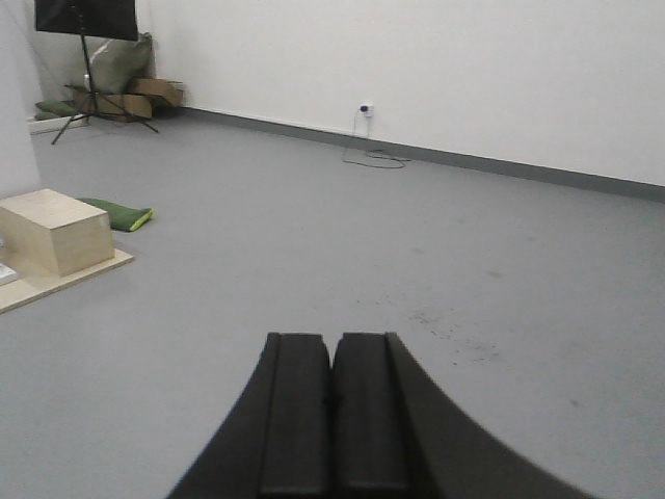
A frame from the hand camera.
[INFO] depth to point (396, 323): 1.79 meters
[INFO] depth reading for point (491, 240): 2.46 meters
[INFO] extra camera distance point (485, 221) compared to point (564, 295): 0.68 meters
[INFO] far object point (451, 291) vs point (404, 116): Point (404, 116)
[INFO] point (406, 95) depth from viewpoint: 3.68 meters
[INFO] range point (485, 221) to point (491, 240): 0.23 meters
